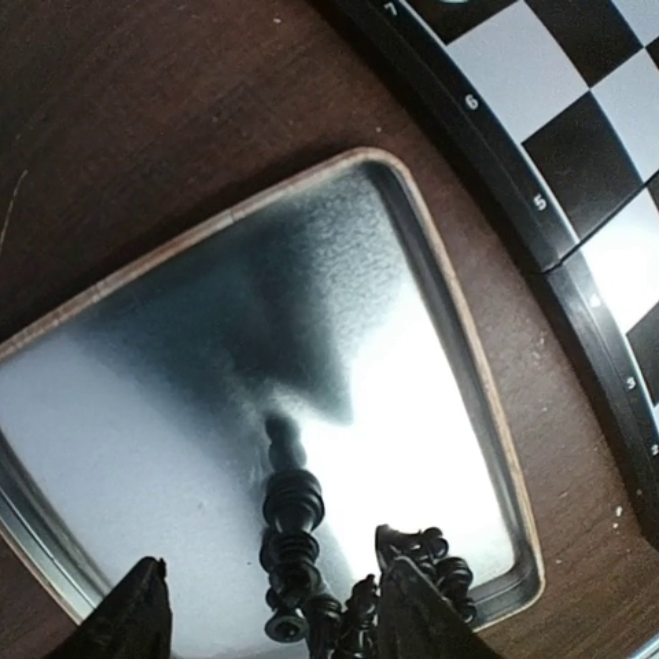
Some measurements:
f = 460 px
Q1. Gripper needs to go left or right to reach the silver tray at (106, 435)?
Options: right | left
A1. left

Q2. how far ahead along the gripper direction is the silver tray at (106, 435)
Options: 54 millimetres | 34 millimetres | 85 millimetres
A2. 54 millimetres

